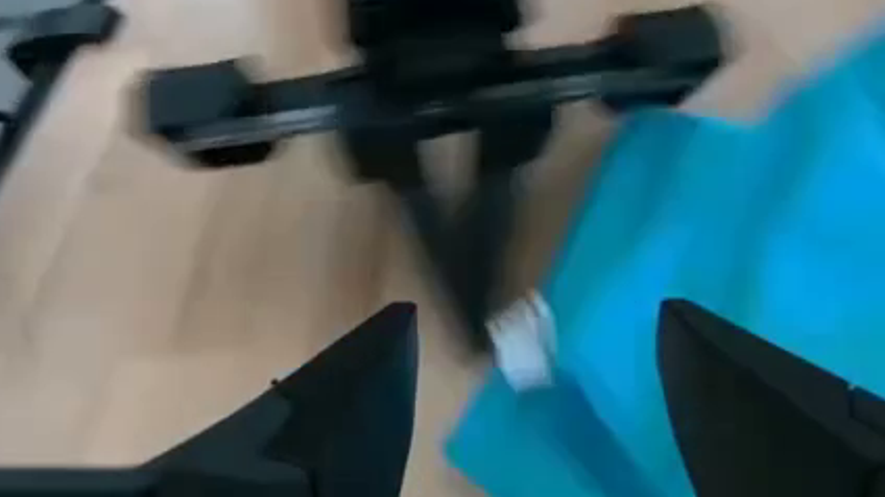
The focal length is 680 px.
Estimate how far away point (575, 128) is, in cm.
26.8
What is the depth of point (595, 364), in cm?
19.5
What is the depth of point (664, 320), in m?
0.102
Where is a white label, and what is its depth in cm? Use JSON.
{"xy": [518, 335], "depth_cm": 20.7}
